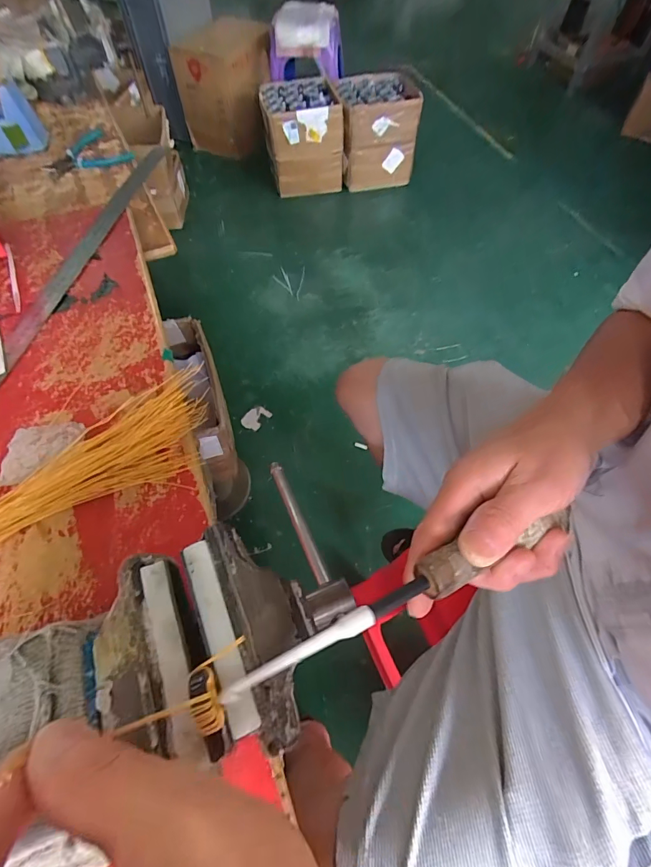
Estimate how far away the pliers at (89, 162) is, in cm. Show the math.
Edges: (47, 170), (131, 151)
Physical size across the line of sight ≈ 15.6 cm
Size in pixels = √((131 - 47)² + (170 - 151)²) = 86 px
Focal length ≈ 400 px
Distance = focal length · physical size / size in pixels = 400 · 15.6 / 86 = 72.6 cm
